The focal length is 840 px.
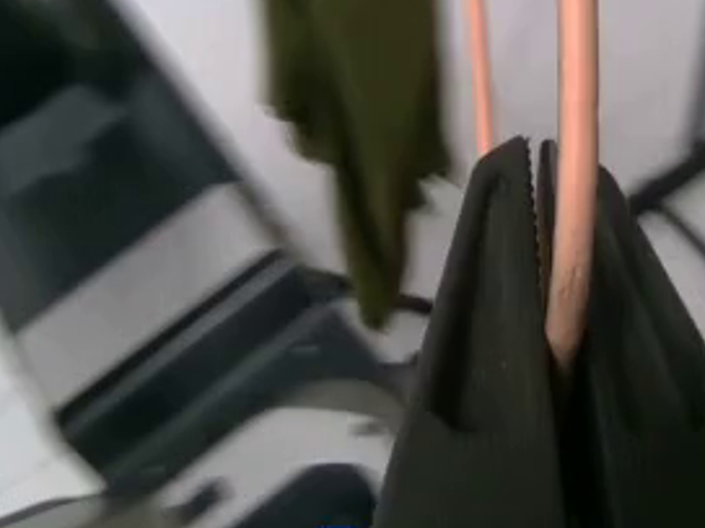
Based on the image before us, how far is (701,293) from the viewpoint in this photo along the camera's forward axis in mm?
1110

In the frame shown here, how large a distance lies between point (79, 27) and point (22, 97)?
0.055m

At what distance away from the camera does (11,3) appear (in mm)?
469

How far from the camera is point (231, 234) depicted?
44.7 cm

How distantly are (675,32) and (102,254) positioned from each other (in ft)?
3.713

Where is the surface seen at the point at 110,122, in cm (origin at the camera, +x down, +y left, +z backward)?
(-8.2, 13.7, -49.5)

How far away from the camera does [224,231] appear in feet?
1.474

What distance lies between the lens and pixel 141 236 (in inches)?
18.12

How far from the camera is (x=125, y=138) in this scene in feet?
1.605

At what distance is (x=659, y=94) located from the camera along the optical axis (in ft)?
4.139

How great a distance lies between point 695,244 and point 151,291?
0.913 meters

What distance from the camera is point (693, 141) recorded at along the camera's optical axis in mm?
1123

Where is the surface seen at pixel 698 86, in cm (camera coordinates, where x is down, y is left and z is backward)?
(-22.5, -43.9, -100.7)

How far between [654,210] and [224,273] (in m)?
0.894

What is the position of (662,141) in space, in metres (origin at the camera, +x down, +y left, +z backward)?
(-0.188, -0.473, -1.225)

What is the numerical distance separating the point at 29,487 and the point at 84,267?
0.815 meters

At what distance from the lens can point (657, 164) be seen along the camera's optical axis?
3.974ft
